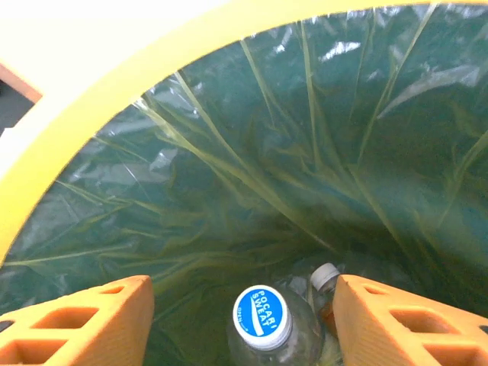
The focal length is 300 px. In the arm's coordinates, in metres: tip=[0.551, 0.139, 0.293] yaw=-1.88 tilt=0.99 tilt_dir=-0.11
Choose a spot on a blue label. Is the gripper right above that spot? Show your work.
Blue label: at (260, 309)
Going straight down, the gripper lands at: (284, 310)
Gap right in the image: about -0.012 m
Gap up in the image: about 0.001 m
Image right, in the arm's axes = (cos(yaw), sin(yaw)) = (cos(-1.88), sin(-1.88)) = (-0.304, -0.953)
Image up, in the arm's axes = (-sin(yaw), cos(yaw)) = (0.953, -0.304)
Move = gap right * image right + gap up * image up = -0.012 * (-0.304, -0.953) + 0.001 * (0.953, -0.304) = (0.005, 0.011) m
Goal = tip + move = (0.551, 0.139) + (0.005, 0.011) = (0.556, 0.150) m
Length of the move = sqrt(0.005^2 + 0.011^2) = 0.012 m
Lined up (within 0.02 m)? 0.012 < 0.02, so yes
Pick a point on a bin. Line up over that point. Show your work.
Bin: at (309, 129)
Going straight down, the gripper lands at: (284, 310)
Gap right in the image: about 0.024 m
Gap up in the image: about 0.087 m
Image right, in the arm's axes = (cos(yaw), sin(yaw)) = (cos(-1.88), sin(-1.88)) = (-0.304, -0.953)
Image up, in the arm's axes = (-sin(yaw), cos(yaw)) = (0.953, -0.304)
Move = gap right * image right + gap up * image up = 0.024 * (-0.304, -0.953) + 0.087 * (0.953, -0.304) = (0.076, -0.049) m
Goal = tip + move = (0.551, 0.139) + (0.076, -0.049) = (0.627, 0.090) m
Length of the move = sqrt(0.076^2 + (-0.049)^2) = 0.090 m
Lined up before the move (within 0.02 m)? 0.090 >= 0.02, so no
